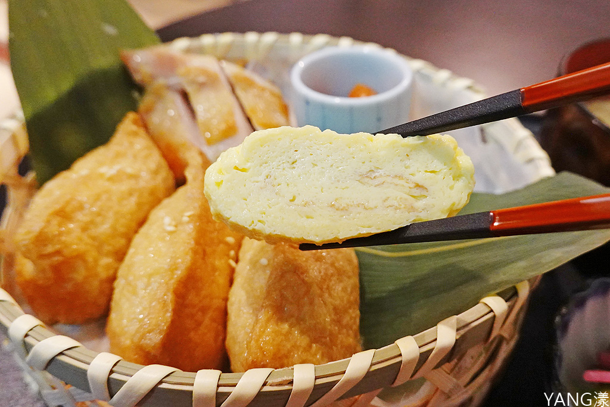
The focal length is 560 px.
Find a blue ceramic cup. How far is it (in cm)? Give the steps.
Location: (338, 81)
Endpoints: (293, 90), (411, 86)
Size in the image = √((411 - 293)² + (90 - 86)²) = 118 px
Real size ≈ 5.5 cm
Distance = focal length × real size / size in the image = 560 × 5.5 / 118 = 26.1 cm
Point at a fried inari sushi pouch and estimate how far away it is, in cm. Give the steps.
Location: (176, 283)
Endpoints: (161, 362), (199, 153)
Size in the image = √((199 - 161)² + (362 - 153)²) = 212 px
Real size ≈ 7.0 cm
Distance = focal length × real size / size in the image = 560 × 7.0 / 212 = 18.5 cm
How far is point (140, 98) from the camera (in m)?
0.263
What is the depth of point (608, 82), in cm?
13.7
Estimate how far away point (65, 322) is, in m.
0.201
